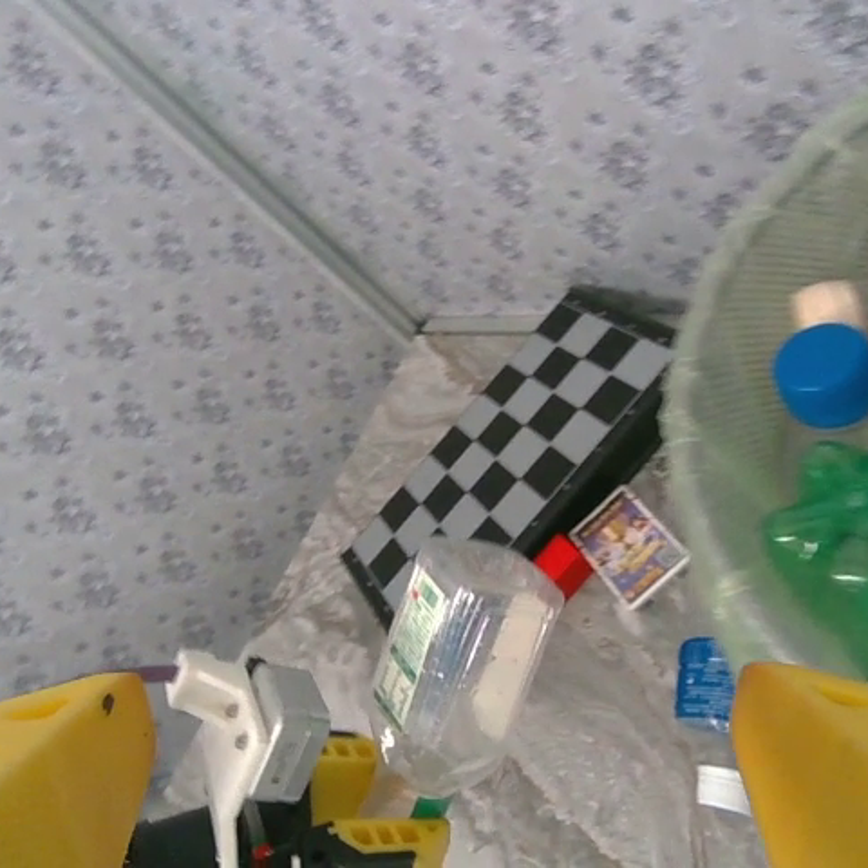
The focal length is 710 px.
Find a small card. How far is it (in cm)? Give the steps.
Location: (630, 547)
Edges: (599, 576), (659, 521)
Apparent size = sqrt((659 - 599)^2 + (576 - 521)^2) = 81 px
Real size ≈ 6.1 cm
Distance = focal length * real size / apparent size = 710 * 6.1 / 81 = 53.5 cm
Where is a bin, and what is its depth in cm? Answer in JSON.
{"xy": [722, 362], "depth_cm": 24.7}
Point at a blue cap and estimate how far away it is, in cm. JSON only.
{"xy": [825, 375], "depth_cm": 21.9}
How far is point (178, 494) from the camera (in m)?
0.797
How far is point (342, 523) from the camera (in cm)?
80.6
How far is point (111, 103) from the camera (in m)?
0.706
